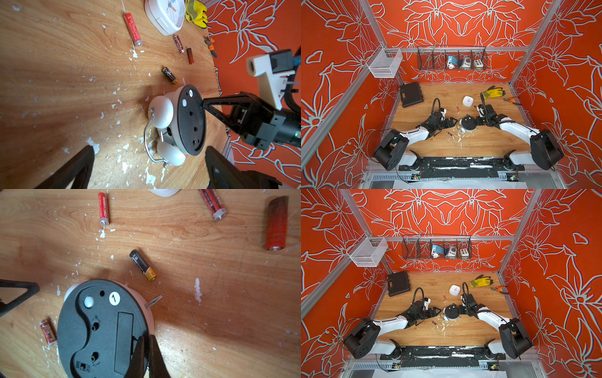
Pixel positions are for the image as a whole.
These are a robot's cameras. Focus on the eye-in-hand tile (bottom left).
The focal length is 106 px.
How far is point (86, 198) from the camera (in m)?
0.202
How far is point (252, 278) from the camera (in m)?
0.118
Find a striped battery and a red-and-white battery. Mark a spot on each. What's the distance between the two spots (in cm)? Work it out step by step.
Striped battery: pixel (211, 203), depth ~ 12.4 cm
Red-and-white battery: pixel (48, 331), depth ~ 20.1 cm
Difference in the image plane ~ 31.9 cm
Depth difference = 20.1 - 12.4 = 7.7 cm
Total distance = sqrt(difference in the image plane**2 + depth difference**2) = sqrt(31.9**2 + 7.7**2) = 32.8 cm
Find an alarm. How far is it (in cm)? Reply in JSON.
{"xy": [97, 328], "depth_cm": 11.0}
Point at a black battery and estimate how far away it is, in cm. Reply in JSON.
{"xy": [143, 264], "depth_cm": 14.5}
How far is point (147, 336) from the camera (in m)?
0.095
